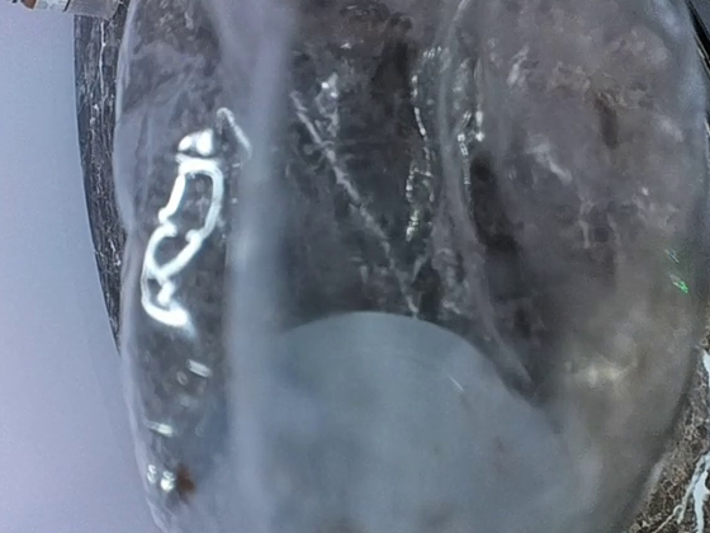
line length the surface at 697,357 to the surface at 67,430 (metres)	0.707
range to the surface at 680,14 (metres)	0.140
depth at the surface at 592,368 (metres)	0.196
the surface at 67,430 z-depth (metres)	0.507
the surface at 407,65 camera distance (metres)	0.235
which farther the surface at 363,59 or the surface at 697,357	surface at 363,59
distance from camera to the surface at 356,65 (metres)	0.258
